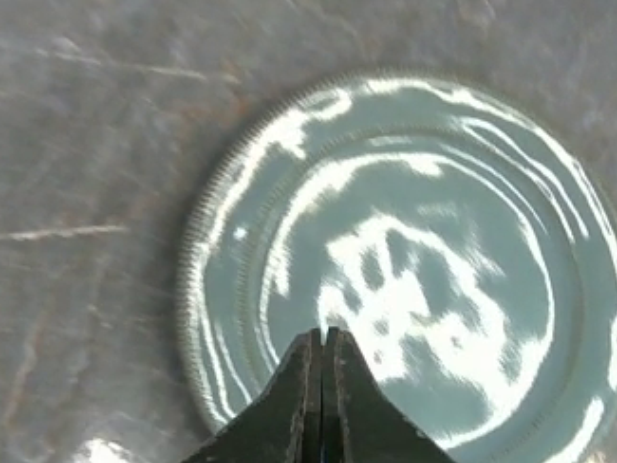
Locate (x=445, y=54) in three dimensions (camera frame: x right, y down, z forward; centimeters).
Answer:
(7.1, -9.1, 38.4)

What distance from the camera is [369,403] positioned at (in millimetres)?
104

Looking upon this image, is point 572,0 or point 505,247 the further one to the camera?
point 572,0

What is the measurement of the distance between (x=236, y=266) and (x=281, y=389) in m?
0.23

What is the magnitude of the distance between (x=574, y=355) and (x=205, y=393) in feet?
0.59

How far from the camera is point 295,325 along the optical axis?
1.118 ft

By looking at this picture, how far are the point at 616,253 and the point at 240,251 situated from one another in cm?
18.9

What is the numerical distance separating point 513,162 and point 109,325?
0.21 m

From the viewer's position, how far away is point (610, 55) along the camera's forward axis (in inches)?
15.73

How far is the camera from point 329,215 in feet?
1.15

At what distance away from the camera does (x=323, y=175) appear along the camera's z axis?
0.35m

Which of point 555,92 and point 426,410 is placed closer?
point 426,410

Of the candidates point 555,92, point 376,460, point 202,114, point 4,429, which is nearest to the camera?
point 376,460

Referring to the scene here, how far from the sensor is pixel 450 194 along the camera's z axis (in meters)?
0.36

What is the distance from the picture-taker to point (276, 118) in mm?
351

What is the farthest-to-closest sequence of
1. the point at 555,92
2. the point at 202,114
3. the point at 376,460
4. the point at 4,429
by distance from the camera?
1. the point at 555,92
2. the point at 202,114
3. the point at 4,429
4. the point at 376,460

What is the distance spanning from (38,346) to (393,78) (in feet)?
0.68

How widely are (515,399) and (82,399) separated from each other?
201 millimetres

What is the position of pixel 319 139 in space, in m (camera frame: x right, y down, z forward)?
(0.006, -0.043, 0.352)

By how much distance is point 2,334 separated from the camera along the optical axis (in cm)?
33.1

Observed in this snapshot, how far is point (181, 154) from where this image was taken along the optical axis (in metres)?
0.35

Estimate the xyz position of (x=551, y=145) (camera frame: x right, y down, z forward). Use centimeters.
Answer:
(12.2, -4.3, 36.9)
